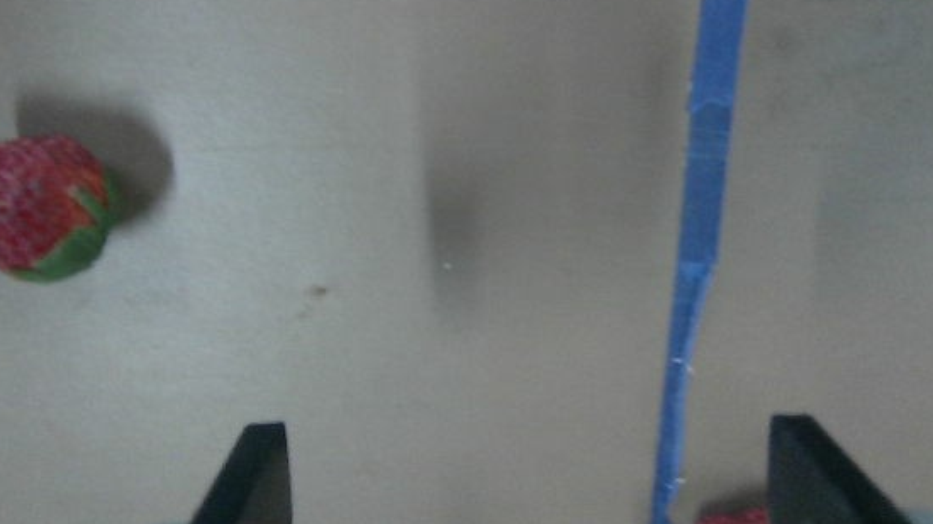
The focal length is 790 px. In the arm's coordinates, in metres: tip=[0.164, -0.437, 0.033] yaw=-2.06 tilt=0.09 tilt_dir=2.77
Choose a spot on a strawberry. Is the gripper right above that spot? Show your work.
Strawberry: pixel (29, 200)
Going straight down, the gripper lands at: (511, 350)
Gap right in the image ≈ -0.100 m
Gap up in the image ≈ 0.050 m
Image right, in the arm's axes = (cos(yaw), sin(yaw)) = (cos(-2.06), sin(-2.06)) = (-0.470, -0.883)
Image up, in the arm's axes = (-sin(yaw), cos(yaw)) = (0.883, -0.470)
Move = gap right × image right + gap up × image up = -0.100 × (-0.470, -0.883) + 0.050 × (0.883, -0.470) = (0.091, 0.065) m
New position = tip + move = (0.164, -0.437) + (0.091, 0.065) = (0.255, -0.372) m
Distance to move = √(0.091² + 0.065²) = 0.112 m
Lined up (within 0.02 m)? 0.112 ≥ 0.02, so no
